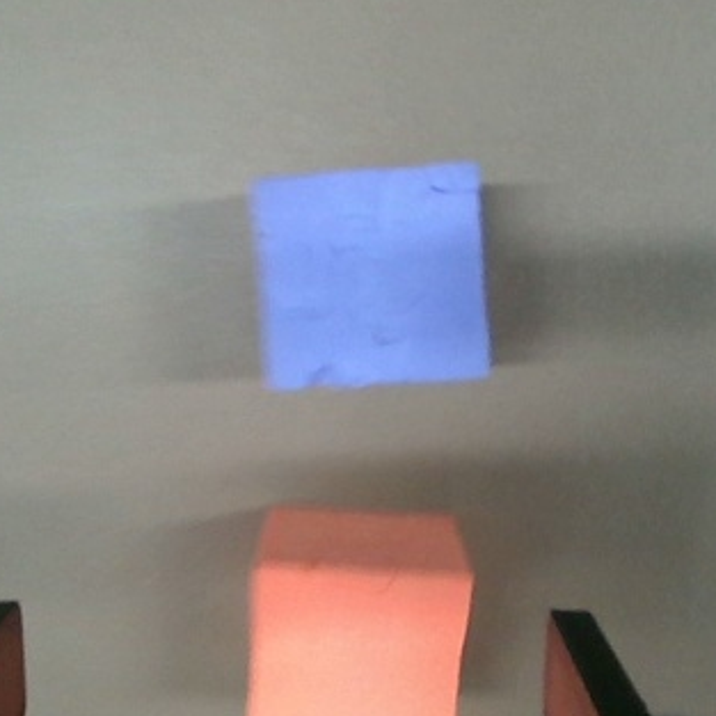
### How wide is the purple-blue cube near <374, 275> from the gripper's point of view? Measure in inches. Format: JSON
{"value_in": 2.4}

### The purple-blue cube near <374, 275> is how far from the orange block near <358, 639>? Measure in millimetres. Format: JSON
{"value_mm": 104}

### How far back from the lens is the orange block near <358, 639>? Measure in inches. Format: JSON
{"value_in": 9.9}

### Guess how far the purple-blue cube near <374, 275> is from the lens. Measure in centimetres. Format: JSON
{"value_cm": 24.1}

